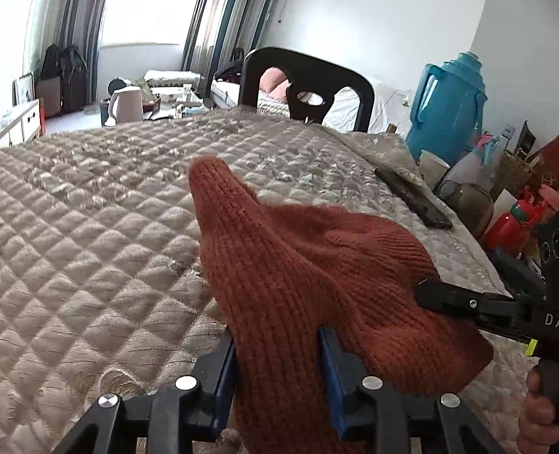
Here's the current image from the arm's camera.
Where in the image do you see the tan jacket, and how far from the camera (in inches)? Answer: This photo doesn't show any tan jacket.
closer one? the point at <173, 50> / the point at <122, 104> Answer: The point at <122, 104> is nearer the lens.
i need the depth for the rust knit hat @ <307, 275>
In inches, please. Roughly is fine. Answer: It's 5 inches away.
